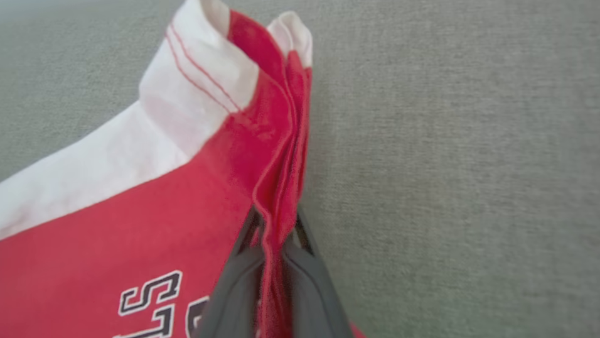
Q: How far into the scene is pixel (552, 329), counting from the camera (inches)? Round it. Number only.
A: 4
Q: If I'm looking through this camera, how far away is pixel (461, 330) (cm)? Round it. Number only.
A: 12
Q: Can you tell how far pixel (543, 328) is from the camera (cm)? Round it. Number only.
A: 11
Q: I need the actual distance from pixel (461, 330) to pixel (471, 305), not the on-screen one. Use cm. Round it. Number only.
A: 1
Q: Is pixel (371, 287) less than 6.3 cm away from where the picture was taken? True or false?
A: False
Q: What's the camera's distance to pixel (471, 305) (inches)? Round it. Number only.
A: 5
